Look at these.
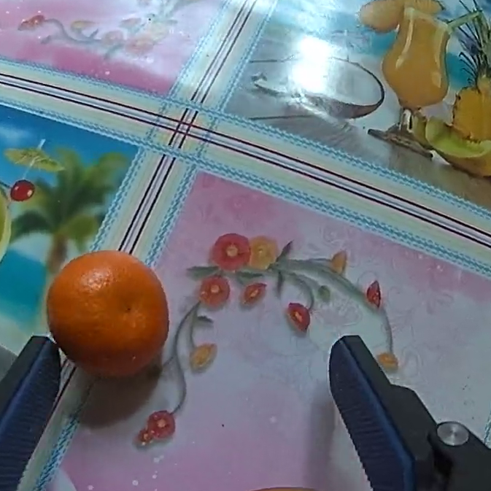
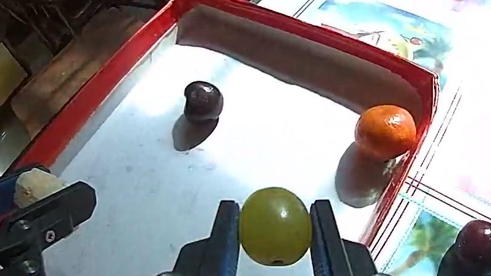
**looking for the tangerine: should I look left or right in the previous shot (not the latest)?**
left

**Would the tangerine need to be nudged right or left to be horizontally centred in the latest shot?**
left

